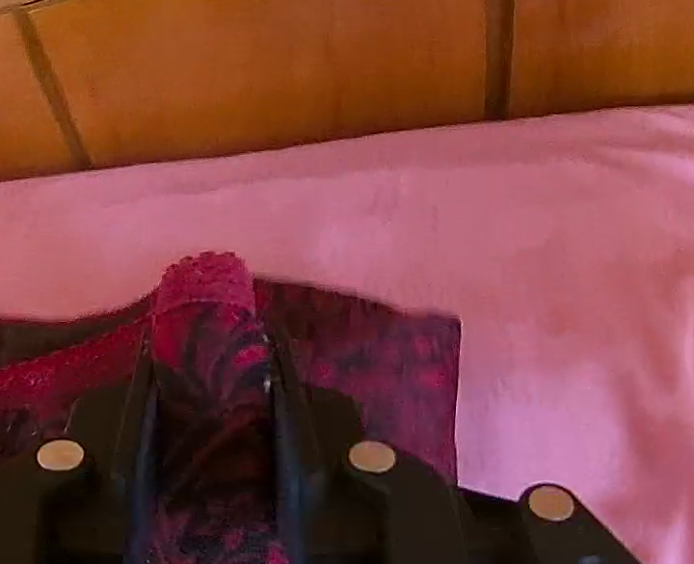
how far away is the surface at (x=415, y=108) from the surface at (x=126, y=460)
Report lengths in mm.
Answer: 494
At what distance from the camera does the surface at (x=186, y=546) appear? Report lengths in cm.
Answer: 10.1
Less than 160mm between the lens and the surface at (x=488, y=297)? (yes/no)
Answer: No
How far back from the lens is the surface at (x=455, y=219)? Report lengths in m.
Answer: 0.404
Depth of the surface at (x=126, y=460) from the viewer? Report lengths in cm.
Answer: 7.8
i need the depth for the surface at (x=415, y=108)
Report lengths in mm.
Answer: 527
